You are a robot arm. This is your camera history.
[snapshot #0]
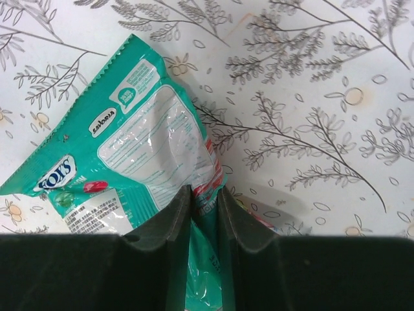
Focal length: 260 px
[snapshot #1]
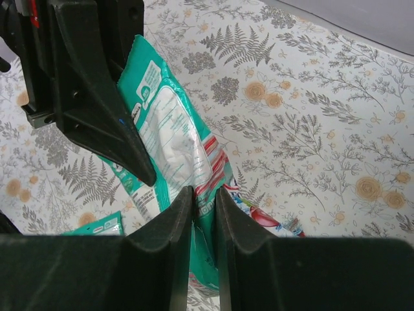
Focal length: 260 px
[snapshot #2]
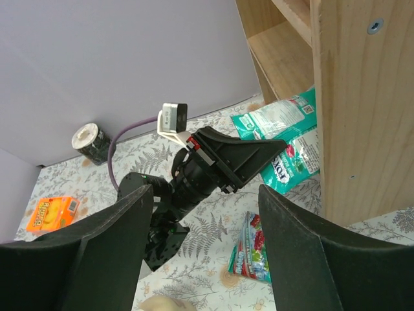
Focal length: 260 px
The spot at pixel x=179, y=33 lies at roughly 61.5 centimetres from the camera.
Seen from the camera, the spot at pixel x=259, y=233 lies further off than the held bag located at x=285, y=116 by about 16.2 centimetres.
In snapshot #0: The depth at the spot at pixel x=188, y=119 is 13.1 centimetres.
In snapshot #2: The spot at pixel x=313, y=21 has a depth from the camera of 16.1 centimetres.
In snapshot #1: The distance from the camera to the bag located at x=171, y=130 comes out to 14.7 centimetres.
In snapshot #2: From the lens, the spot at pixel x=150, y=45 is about 63.6 centimetres away.
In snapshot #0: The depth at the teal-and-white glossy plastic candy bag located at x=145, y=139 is 13.4 centimetres.
